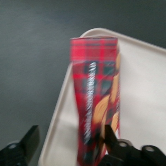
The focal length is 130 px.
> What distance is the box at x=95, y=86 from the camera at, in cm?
13.2 cm or so.
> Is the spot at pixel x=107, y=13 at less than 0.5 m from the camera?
yes
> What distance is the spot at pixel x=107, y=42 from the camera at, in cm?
Close to 13.2 cm.
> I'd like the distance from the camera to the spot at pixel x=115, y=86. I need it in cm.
17.0 cm.
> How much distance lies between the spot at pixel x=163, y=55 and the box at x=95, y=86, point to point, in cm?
~14.9 cm
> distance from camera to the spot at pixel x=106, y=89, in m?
Approximately 0.135 m.
